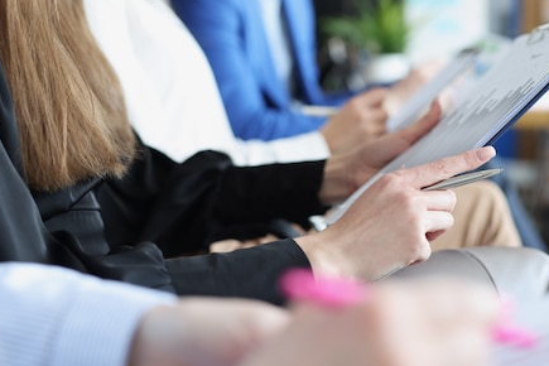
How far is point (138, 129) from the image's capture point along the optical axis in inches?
52.3

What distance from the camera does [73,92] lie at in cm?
102

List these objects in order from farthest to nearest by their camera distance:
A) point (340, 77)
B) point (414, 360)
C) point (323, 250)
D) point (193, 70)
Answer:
point (340, 77) → point (193, 70) → point (323, 250) → point (414, 360)

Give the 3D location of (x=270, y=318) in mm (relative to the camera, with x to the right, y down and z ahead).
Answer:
(-2, 76, 539)

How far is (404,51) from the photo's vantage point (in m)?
3.04

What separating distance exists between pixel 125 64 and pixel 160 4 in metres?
0.31

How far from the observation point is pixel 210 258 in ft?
2.94

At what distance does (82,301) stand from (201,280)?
28 centimetres

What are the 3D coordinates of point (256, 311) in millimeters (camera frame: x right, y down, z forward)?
(-10, 72, 541)

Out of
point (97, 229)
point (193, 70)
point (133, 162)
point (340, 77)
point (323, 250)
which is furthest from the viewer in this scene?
point (340, 77)

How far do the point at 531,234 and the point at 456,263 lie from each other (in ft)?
2.58

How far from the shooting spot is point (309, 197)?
1320 millimetres

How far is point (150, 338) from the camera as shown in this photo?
56 cm

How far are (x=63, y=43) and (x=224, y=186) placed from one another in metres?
0.38

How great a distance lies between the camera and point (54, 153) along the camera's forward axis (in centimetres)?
98

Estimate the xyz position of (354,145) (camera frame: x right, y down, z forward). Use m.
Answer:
(0.13, -0.06, 1.59)

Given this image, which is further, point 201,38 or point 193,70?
point 201,38

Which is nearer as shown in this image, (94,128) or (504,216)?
(94,128)

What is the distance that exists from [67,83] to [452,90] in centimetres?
93

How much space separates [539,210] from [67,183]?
11.5 feet

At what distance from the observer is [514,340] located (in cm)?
50

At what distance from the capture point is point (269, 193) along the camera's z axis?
133 cm

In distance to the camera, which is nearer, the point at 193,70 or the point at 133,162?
the point at 133,162
